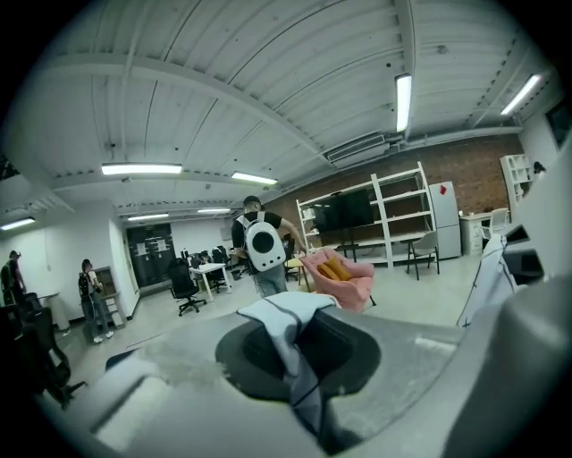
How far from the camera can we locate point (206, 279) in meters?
2.575

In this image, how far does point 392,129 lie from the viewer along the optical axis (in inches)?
76.38

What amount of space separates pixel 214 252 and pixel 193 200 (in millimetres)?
1835

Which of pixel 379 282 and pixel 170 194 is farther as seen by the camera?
pixel 170 194

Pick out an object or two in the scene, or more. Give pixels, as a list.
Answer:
- white backpack [261,247]
- pale cloth [291,314]

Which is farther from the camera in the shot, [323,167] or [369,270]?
[323,167]

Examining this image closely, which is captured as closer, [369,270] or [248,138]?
[369,270]

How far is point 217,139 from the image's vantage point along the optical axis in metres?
1.712

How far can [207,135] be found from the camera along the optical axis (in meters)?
1.545

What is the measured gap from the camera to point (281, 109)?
144.7cm

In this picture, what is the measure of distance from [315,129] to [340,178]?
1.618 m

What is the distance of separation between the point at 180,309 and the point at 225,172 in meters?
3.196

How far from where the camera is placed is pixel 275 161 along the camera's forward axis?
2.843 meters

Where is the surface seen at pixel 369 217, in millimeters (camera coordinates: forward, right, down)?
(2388, 1541, -322)

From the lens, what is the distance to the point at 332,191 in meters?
3.465

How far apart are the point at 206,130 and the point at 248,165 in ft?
4.495

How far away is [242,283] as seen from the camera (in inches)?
146.77

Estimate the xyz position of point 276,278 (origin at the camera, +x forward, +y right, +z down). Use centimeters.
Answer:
(143.9, -14.9, 48.9)
